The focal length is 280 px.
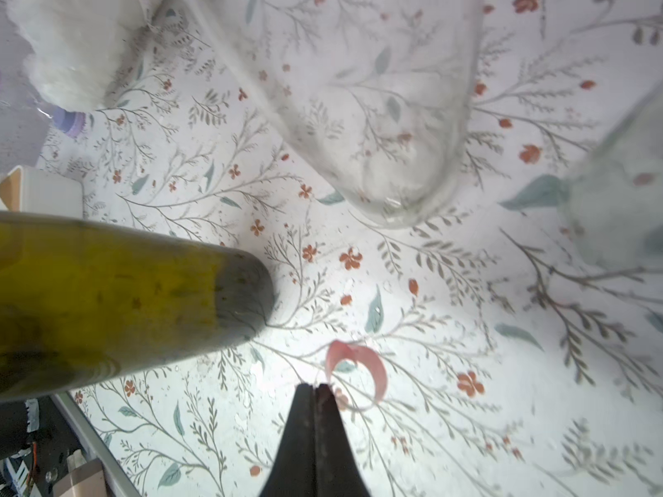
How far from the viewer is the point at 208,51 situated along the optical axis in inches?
12.15

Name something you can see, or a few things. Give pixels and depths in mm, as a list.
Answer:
- thin curled pink-red label (359,356): 205 mm
- green bottle (92,292): 119 mm

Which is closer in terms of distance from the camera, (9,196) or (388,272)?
(388,272)

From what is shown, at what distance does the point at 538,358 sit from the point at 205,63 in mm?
394

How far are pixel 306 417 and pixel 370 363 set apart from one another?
13.4cm

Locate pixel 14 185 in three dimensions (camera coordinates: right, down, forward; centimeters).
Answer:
(-38.6, -7.2, 31.1)

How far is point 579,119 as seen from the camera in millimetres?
176

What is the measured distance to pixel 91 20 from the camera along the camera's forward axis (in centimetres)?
25.0

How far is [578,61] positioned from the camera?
7.08 inches

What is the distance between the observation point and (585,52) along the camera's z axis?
0.587 feet

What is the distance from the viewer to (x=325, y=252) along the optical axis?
0.225m

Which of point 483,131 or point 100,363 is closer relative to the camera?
point 100,363

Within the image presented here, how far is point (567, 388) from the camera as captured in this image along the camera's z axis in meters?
0.163

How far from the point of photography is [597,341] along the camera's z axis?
0.161 metres

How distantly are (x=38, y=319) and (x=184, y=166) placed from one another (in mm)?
230

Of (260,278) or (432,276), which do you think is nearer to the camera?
(432,276)

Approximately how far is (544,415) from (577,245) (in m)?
0.092

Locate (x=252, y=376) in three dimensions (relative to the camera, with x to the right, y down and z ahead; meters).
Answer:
(-0.068, 0.101, 0.235)
